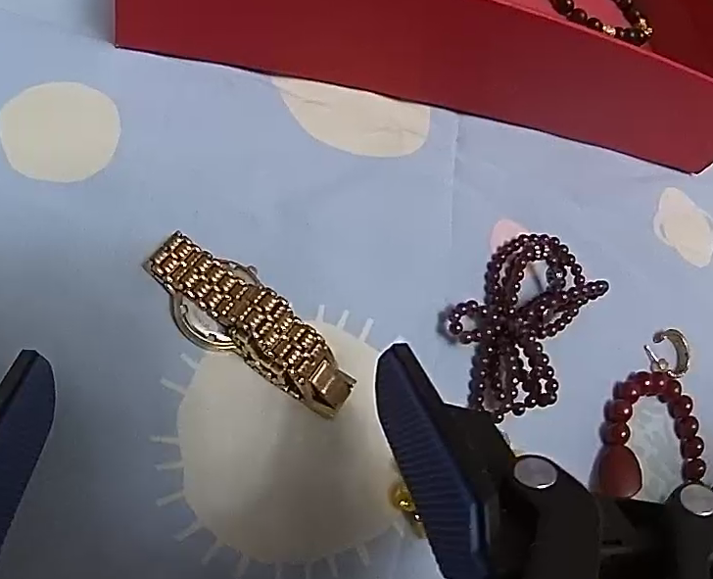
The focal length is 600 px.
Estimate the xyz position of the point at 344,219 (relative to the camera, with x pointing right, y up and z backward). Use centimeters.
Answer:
(-0.3, 1.9, -16.4)

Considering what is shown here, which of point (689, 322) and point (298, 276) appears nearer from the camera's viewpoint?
point (298, 276)

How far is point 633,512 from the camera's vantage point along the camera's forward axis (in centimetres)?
8.4

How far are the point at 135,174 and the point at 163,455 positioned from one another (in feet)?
0.237

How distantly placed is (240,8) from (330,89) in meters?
0.042

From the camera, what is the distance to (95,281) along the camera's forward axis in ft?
0.442

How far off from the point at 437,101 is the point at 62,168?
0.117 meters

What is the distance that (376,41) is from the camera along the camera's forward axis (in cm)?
16.0

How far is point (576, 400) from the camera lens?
0.172m

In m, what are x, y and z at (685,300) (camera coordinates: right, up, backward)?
(0.125, -0.009, -0.204)

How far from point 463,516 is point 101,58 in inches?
6.03

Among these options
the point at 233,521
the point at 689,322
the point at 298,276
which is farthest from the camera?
the point at 689,322

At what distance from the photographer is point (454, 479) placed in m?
0.086

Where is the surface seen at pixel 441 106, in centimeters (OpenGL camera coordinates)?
(2.9, 5.8, -19.0)

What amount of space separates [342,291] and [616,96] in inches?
4.57

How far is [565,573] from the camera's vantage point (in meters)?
0.067

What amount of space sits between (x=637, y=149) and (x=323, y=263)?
0.459 feet

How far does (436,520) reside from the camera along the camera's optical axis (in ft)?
0.297

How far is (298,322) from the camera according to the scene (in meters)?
0.140

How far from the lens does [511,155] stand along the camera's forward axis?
196 mm

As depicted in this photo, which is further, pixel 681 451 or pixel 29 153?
pixel 681 451

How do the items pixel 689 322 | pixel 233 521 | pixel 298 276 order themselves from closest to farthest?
pixel 233 521, pixel 298 276, pixel 689 322

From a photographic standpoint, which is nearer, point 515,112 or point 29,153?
point 29,153
